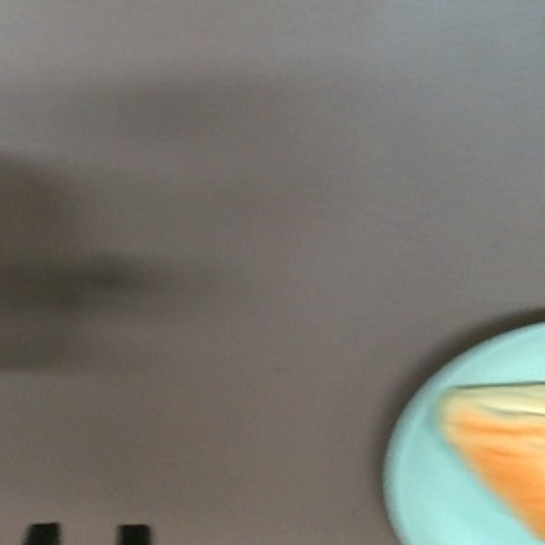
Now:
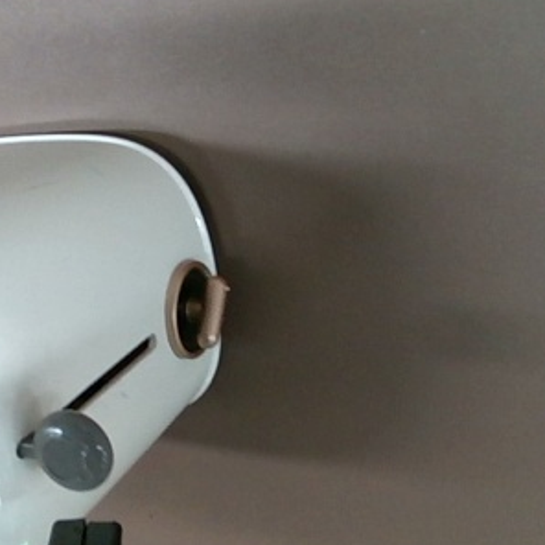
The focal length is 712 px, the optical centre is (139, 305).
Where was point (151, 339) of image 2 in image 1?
out of view
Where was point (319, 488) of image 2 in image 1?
[29, 392]
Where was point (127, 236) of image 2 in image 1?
out of view
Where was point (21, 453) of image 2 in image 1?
out of view
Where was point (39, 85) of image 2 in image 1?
out of view
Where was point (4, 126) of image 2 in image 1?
out of view
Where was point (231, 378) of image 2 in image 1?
out of view
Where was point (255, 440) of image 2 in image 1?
out of view
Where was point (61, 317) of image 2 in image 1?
out of view
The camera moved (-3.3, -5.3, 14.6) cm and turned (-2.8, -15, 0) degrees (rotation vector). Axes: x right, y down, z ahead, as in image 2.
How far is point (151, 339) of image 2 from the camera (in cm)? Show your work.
Same point in image 1: out of view, so can't triangulate
Estimated depth ≈ 26.6 cm
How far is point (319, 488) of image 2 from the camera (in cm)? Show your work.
Same point in image 1: (29, 392)
Lens distortion: small
Without the rotation = (29, 392) rotated by (2.8, 15, 0) degrees = (217, 356)
Disparity in y = 356 - 488 = -132 px
Pixels from centre = 356 - 305 = 51 px
Depth = (focal length · move down - pixels from centre · move ahead) / disparity = (712 · (-5.3) - 51 · 14.6) / (-132) = (-3773.6 - 744.6) / (-132) = -4518.2 / (-132) = 34.2 cm
